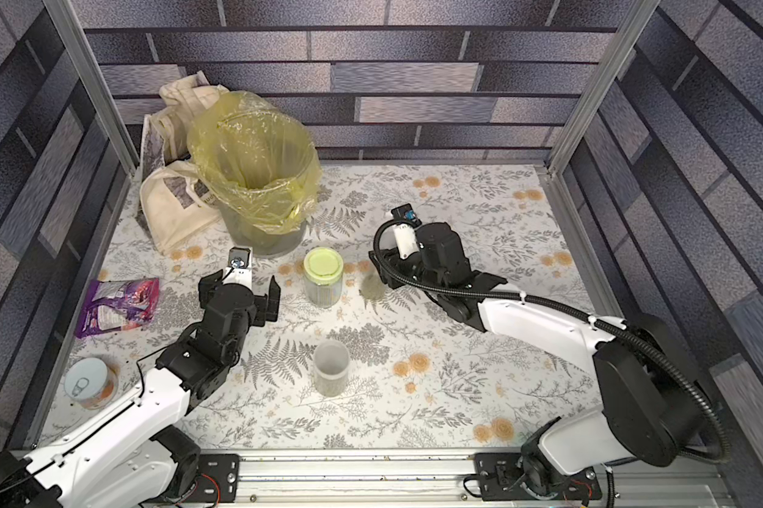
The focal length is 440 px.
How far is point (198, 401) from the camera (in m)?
0.61
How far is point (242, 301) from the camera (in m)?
0.63
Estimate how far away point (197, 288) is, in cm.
76.4
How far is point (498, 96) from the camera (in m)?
1.12
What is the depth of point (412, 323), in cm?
94.1
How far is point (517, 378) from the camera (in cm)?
86.5
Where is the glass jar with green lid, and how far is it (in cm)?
(325, 266), 87.3 cm
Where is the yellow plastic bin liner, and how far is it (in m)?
(255, 159), 1.022 m
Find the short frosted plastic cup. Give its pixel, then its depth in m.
(331, 357), 0.766 m
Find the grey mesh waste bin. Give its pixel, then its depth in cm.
(256, 241), 104.2 cm
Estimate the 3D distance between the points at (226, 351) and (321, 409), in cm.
28.2
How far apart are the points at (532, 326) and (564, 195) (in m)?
0.81
